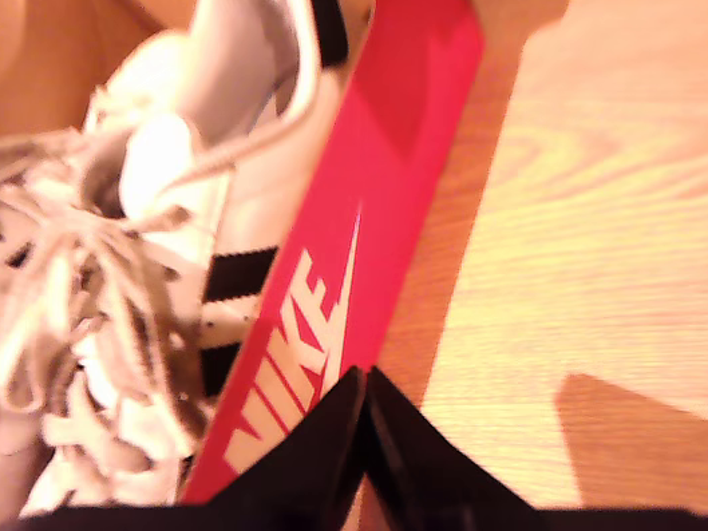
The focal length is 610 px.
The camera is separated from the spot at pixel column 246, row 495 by 0.08 m.
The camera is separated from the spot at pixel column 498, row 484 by 0.08 m.
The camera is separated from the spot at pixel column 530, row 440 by 0.20 m.
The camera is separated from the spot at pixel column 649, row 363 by 0.20 m.
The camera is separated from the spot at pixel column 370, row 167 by 0.21 m.
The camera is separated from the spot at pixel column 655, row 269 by 0.21 m.
